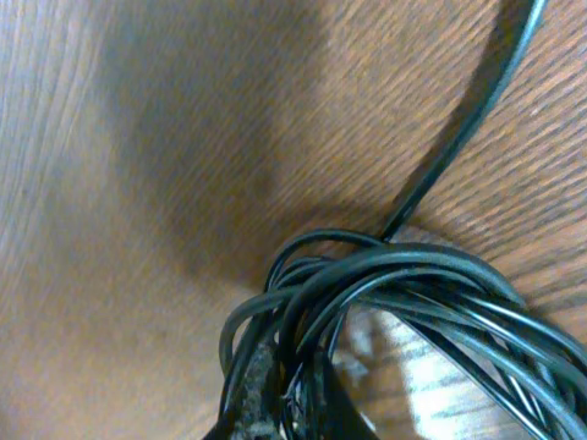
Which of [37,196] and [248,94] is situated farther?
[37,196]

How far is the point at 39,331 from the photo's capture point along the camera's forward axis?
10.76 inches

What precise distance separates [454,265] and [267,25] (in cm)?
7.7

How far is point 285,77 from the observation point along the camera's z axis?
10.7 centimetres

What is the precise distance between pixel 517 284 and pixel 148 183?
5.04 inches

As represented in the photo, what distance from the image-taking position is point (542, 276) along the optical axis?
3.52 inches

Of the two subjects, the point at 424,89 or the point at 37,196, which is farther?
the point at 37,196

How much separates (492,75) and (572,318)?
0.190 feet

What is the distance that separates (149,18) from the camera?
0.125 meters

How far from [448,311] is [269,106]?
7.1 centimetres

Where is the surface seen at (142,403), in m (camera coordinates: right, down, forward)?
(-0.086, 0.105, 0.226)

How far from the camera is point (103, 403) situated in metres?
0.258

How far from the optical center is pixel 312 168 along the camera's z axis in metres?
0.112

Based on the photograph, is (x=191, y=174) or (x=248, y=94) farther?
(x=191, y=174)

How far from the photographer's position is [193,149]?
0.134 m

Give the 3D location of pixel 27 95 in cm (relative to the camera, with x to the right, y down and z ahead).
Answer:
(-11.9, -5.6, 17.9)

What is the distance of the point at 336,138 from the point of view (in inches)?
4.12
